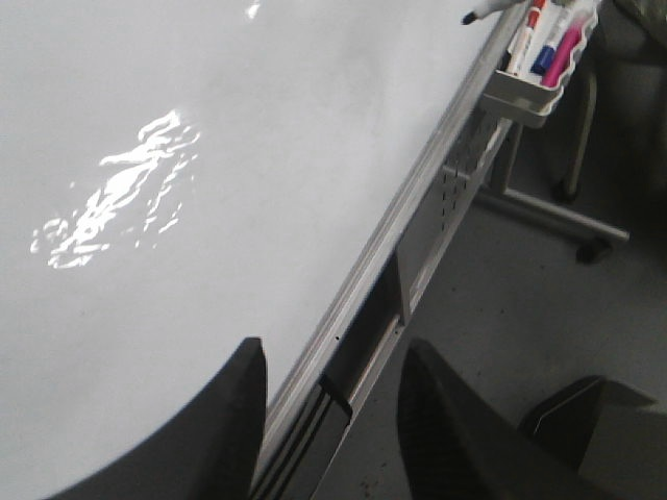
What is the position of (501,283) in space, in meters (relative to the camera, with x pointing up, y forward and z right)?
(-0.123, 1.162, 0.378)

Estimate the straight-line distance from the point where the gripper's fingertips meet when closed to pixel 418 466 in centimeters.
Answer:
2.6

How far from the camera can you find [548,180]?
4.047 feet

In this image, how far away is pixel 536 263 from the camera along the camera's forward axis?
1173 mm

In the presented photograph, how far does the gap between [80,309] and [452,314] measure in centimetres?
99.5

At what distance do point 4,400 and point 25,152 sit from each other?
10.9 cm

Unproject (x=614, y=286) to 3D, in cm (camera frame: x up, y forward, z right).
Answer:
(-12.6, 112.7, 60.9)

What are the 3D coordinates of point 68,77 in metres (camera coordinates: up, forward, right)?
(0.070, 0.240, -0.123)

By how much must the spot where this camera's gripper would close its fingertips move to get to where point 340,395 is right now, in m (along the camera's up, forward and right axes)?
(-0.146, 0.440, 0.007)

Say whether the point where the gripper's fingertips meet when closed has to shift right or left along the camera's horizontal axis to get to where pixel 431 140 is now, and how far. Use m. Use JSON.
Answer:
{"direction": "right", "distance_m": 0.071}

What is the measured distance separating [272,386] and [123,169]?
0.15 meters

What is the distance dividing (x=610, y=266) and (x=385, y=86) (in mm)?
1004

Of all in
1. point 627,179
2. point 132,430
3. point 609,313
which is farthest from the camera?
point 627,179

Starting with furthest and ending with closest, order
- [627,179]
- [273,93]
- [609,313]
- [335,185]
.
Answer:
[627,179]
[609,313]
[335,185]
[273,93]

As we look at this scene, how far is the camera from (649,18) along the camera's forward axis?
0.85 m

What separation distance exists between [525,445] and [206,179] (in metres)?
0.23

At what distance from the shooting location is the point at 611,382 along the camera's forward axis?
93.5 cm

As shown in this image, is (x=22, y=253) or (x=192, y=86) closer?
(x=22, y=253)

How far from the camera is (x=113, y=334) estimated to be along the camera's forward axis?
252 mm

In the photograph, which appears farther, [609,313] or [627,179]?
[627,179]

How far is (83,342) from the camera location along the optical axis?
244 millimetres

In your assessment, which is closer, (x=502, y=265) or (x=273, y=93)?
(x=273, y=93)

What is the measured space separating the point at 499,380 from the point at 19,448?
0.99m

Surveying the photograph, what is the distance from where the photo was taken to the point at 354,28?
1.087ft

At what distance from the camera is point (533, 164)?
4.127 ft

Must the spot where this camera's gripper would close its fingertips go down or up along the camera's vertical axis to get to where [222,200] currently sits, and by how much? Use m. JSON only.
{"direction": "up", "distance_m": 0.049}

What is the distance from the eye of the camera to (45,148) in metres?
0.23
